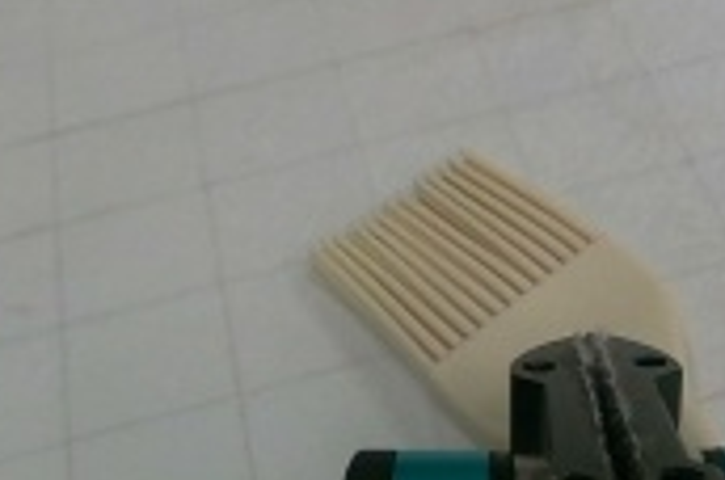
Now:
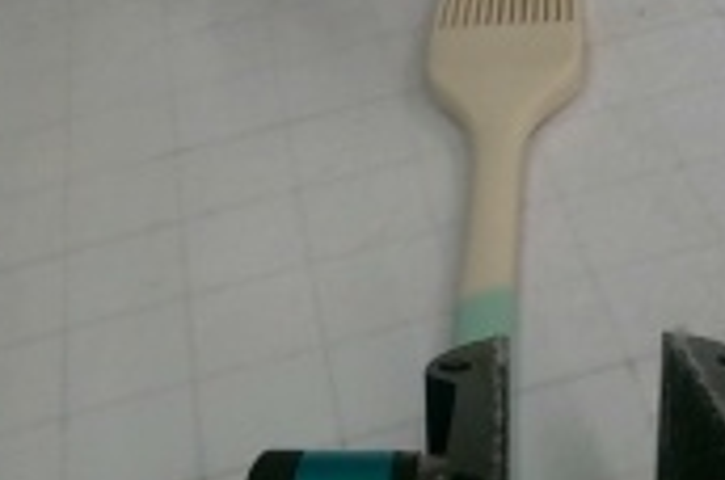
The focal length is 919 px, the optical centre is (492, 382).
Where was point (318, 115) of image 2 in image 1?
[234, 89]
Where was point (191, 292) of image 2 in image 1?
[68, 320]
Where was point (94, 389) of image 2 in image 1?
out of view
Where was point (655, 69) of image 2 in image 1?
[652, 37]
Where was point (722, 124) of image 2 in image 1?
out of view
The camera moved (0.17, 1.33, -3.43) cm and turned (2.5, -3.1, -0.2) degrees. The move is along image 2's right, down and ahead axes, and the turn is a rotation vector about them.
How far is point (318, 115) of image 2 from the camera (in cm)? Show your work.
In image 1: (234, 89)
Lens distortion: small
Without the rotation = (234, 89) rotated by (-2.5, 3.1, 0.2) degrees = (291, 135)
Shift in x = 291 - 318 = -27 px
Pixels from centre = 291 - 492 = -201 px
Depth = (focal length * move right - pixels from centre * move ahead) / shift = (919 * 0.17 - (-201) * (-3.43)) / (-27) = (156.23 - 689.43) / (-27) = -533.2 / (-27) = 19.7 cm
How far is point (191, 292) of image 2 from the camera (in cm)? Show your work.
In image 1: (68, 320)
Lens distortion: small
Without the rotation = (68, 320) rotated by (-2.5, 3.1, 0.2) degrees = (128, 360)
Shift in y = 360 - 292 = 68 px
Pixels from centre = 360 - 382 = -22 px
Depth = (focal length * move down - pixels from centre * move ahead) / shift = (919 * 1.33 - (-22) * (-3.43)) / 68 = (1222.27 - 75.46) / 68 = 1146.81 / 68 = 16.9 cm
